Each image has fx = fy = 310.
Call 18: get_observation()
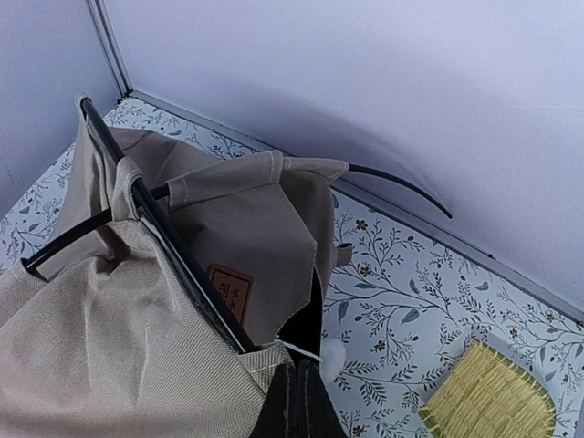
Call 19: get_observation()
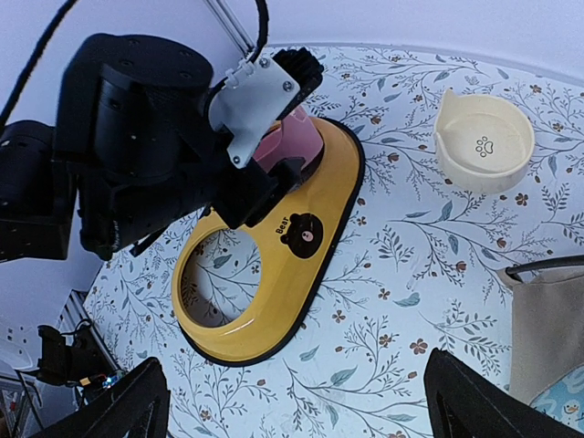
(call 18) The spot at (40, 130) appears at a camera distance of 52.1cm.
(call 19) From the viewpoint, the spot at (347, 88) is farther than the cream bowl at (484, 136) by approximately 14.8cm.
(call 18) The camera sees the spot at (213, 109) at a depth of 55.8cm.
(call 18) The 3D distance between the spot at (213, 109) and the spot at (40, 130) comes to 41.9cm.
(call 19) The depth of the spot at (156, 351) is 40.3cm.
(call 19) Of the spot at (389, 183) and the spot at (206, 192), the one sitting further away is the spot at (389, 183).
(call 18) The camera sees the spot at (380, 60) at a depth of 32.2cm.
